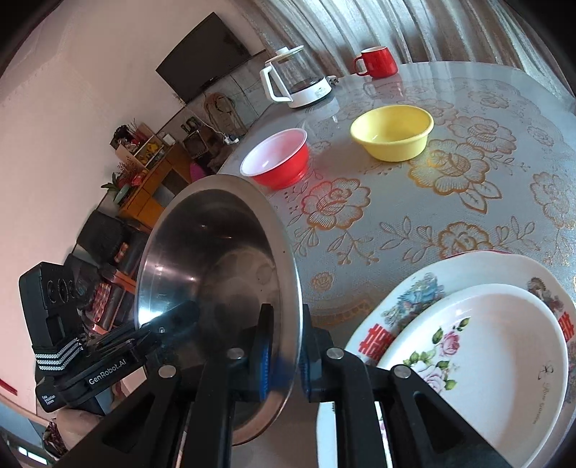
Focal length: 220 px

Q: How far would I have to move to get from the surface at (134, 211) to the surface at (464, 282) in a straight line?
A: Approximately 272 cm.
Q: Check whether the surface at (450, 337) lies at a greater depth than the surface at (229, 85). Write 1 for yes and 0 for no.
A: 0
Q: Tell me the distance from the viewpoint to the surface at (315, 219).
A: Approximately 26 cm.
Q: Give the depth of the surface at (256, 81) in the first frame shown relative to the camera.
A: Approximately 156 cm.
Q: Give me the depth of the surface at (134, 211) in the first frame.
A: Approximately 208 cm.
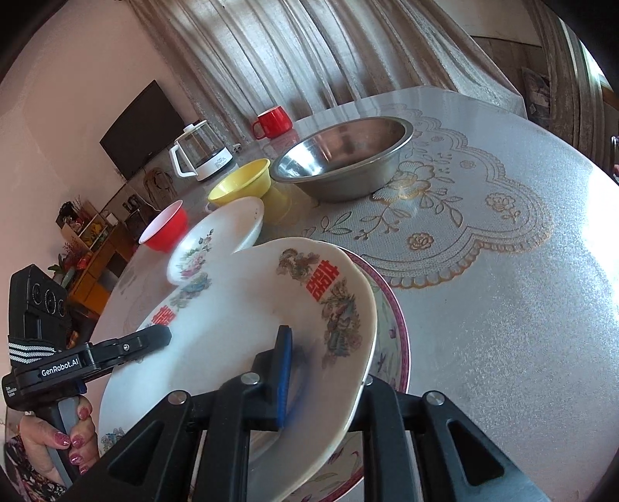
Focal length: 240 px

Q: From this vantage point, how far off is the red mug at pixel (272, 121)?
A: Approximately 59 cm.
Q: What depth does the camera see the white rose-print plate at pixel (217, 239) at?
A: Approximately 31 cm.
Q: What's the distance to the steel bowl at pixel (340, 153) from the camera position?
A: Approximately 29 cm.
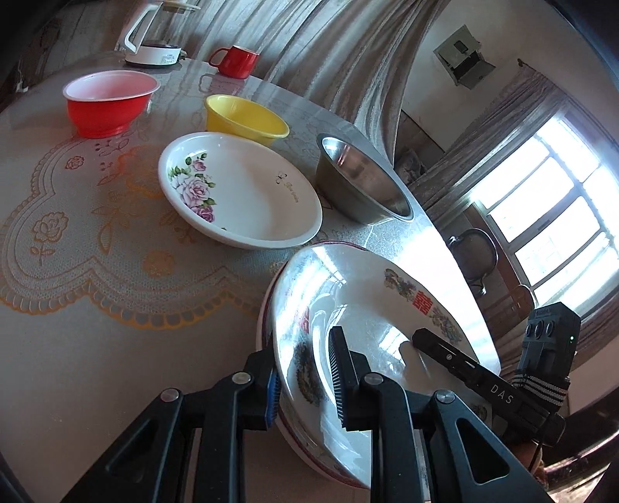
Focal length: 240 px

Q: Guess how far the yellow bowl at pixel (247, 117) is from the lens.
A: Approximately 27 cm.
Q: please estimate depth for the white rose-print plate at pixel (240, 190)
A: Approximately 21 cm.
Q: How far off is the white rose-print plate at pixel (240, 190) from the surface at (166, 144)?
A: Approximately 10 cm.
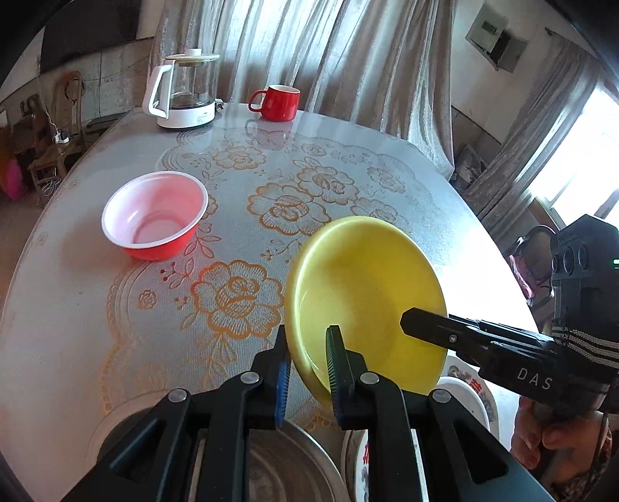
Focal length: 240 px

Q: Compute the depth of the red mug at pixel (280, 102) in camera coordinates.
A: Approximately 45 cm.
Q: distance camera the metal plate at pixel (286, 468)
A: Approximately 13 cm.
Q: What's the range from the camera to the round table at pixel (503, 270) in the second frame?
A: Approximately 12 cm.
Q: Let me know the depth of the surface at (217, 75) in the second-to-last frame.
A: Approximately 40 cm.
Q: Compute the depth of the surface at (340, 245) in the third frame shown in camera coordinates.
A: Approximately 17 cm.
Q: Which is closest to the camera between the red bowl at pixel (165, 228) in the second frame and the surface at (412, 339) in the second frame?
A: The surface at (412, 339) in the second frame.
